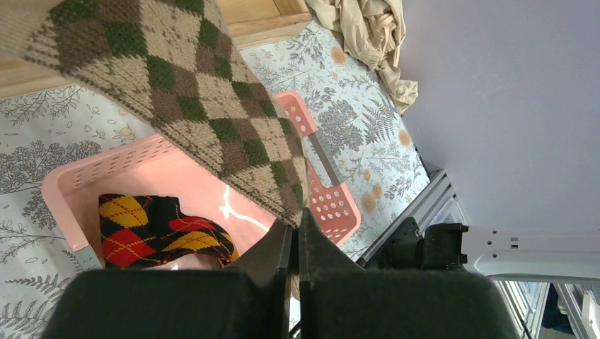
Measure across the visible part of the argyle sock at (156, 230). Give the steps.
True span ≈ 12.7 cm
Edge pixels: (100, 230), (224, 230)
Span in the image = 224 − 100 = 124 px
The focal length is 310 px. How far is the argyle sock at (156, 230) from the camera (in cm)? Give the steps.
Depth = focal length × true span ÷ span in the image = 310 × 12.7 ÷ 124 = 31.8 cm
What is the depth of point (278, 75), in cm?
51.1
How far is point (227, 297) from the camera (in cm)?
3.2
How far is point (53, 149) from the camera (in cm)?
30.3
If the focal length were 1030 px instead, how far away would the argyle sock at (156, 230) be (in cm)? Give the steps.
Depth = focal length × true span ÷ span in the image = 1030 × 12.7 ÷ 124 = 105.5 cm
